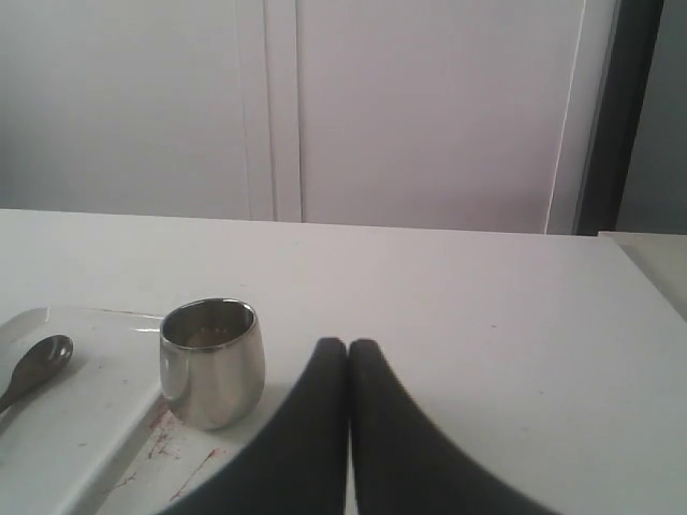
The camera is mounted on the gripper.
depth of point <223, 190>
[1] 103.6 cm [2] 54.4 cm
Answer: [1] 103.6 cm
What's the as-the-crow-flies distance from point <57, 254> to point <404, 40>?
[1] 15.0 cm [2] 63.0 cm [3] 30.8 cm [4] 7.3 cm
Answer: [2] 63.0 cm
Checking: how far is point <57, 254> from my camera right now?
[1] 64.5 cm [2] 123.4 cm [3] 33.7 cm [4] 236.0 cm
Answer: [1] 64.5 cm
